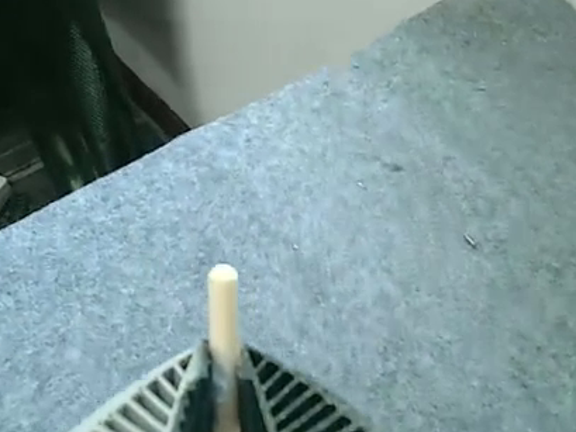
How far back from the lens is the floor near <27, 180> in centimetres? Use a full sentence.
In this image, the depth of the floor near <27, 180> is roughly 141.8 cm.

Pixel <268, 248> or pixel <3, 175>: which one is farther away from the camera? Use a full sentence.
Of pixel <268, 248> and pixel <3, 175>, the one farther from the camera is pixel <3, 175>.

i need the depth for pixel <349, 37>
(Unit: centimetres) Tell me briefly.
The image puts pixel <349, 37> at a depth of 84.9 cm.

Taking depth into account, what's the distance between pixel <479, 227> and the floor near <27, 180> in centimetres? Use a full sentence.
The Euclidean distance from pixel <479, 227> to the floor near <27, 180> measures 123.5 cm.

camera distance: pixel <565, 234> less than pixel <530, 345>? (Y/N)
N

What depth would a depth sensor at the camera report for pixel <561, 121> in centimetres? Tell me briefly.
The camera's distance to pixel <561, 121> comes out to 46.7 cm.

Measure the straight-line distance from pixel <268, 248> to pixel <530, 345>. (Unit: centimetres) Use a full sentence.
The actual distance between pixel <268, 248> and pixel <530, 345> is close to 15.9 cm.

